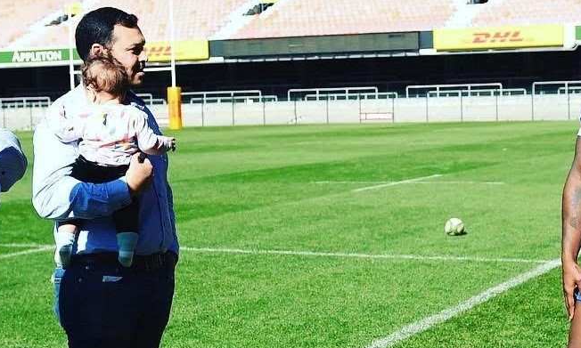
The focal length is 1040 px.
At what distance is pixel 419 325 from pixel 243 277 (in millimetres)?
2887

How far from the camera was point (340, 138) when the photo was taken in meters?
35.9

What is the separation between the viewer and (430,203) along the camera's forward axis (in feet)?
52.8

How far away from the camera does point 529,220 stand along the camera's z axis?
13932mm

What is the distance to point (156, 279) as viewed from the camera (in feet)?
14.4

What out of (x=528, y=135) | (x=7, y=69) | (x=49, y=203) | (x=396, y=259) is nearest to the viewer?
(x=49, y=203)

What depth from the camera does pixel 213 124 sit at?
174ft

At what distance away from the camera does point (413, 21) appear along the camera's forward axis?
56349 millimetres

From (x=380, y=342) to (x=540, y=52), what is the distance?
49.6 m

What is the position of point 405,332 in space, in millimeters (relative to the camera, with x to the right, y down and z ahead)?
(882, 1228, 7946)

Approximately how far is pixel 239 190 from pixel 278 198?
5.72ft

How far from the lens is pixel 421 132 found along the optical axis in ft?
128

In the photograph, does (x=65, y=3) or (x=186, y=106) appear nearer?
(x=186, y=106)

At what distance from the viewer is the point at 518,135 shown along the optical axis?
34509mm

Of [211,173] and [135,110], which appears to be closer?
[135,110]

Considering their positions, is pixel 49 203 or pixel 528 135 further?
pixel 528 135

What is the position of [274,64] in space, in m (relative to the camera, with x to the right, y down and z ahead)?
(-0.90, -6.34, 60.96)

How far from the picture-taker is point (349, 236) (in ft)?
42.7

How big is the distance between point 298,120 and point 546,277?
1636 inches

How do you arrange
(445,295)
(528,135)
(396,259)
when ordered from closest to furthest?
(445,295) < (396,259) < (528,135)

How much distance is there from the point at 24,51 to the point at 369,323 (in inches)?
2213

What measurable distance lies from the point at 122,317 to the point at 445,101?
1810 inches

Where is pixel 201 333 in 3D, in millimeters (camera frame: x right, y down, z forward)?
(-696, 1268, 8346)
